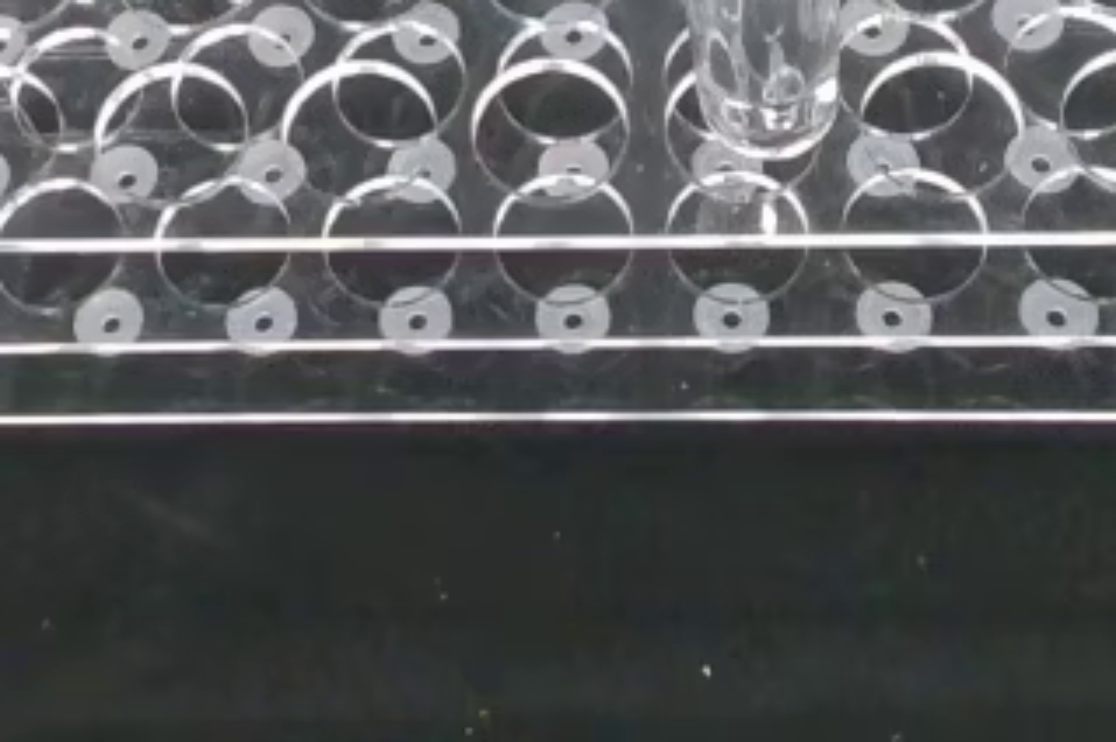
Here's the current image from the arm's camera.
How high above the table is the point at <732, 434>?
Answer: About 0.000 m
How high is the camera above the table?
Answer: About 0.312 m
